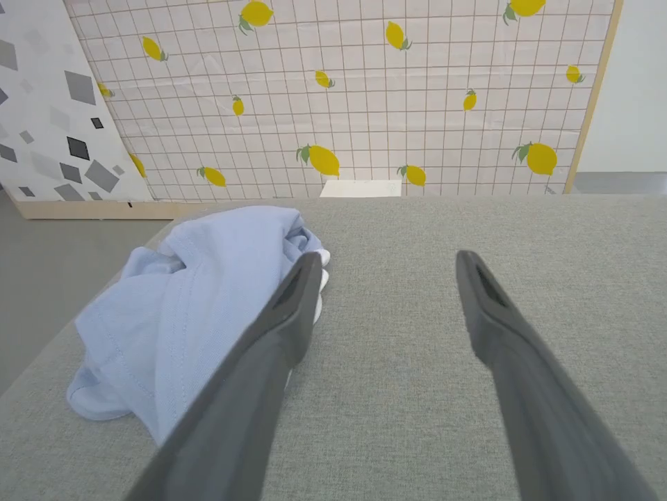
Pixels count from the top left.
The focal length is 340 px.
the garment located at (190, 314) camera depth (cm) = 22.9
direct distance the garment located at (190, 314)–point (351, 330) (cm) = 12.0
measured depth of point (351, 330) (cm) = 28.0
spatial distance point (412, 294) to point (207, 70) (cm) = 84.7
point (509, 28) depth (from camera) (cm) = 67.9
